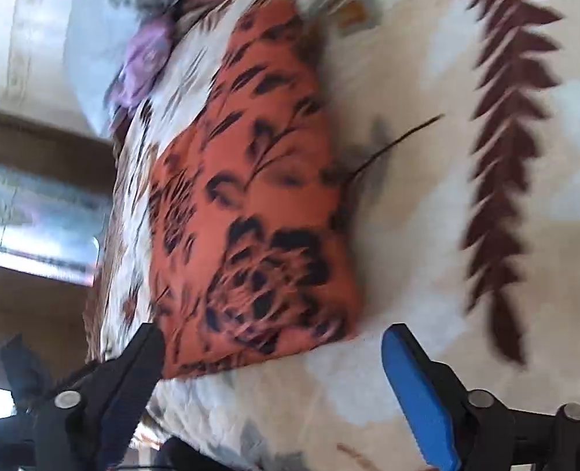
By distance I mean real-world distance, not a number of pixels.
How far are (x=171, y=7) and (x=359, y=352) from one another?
0.763 meters

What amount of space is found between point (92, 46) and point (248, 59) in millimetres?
781

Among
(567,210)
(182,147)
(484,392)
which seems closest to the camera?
(484,392)

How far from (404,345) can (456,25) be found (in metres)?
0.179

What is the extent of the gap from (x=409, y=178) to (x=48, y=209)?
1.273 m

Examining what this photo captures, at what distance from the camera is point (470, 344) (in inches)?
5.01

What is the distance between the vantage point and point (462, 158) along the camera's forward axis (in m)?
0.149

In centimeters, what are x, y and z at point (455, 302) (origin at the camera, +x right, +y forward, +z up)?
(7.0, 13.7, -2.8)

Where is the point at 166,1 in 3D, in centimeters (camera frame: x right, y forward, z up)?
(-25.3, 60.2, 49.5)

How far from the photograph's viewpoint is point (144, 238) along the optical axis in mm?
541

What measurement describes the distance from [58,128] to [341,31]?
1320mm

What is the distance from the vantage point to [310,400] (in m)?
0.191

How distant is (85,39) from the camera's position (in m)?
0.743

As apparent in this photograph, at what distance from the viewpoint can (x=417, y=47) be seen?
186 mm

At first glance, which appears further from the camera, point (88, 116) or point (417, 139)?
point (88, 116)

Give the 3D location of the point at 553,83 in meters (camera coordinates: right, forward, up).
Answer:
(0.115, 0.112, 0.064)

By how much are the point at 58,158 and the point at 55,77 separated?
0.314 metres

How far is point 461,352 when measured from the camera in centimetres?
13.0

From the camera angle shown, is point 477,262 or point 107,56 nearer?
point 477,262

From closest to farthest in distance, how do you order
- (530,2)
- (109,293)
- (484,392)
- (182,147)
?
(484,392), (530,2), (182,147), (109,293)

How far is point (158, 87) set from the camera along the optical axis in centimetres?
69.1

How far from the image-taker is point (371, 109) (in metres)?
0.207

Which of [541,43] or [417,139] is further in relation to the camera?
[417,139]
